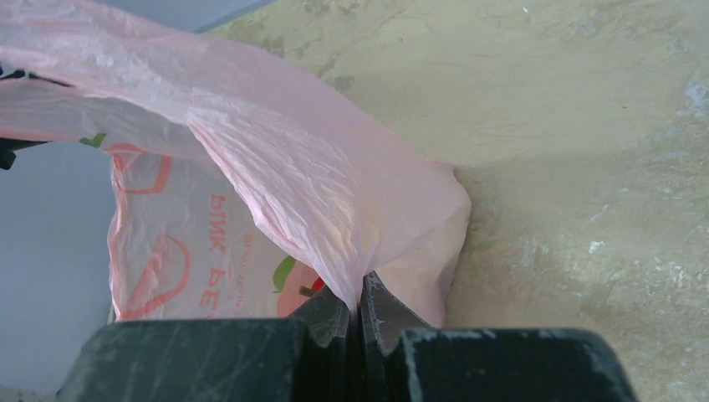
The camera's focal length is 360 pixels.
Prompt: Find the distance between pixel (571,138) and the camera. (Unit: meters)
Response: 0.33

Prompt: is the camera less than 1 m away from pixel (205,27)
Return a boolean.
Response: true

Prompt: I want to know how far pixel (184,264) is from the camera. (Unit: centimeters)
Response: 23

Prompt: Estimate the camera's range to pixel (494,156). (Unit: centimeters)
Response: 36

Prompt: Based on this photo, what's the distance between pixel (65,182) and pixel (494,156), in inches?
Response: 34

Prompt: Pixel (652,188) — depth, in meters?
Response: 0.29

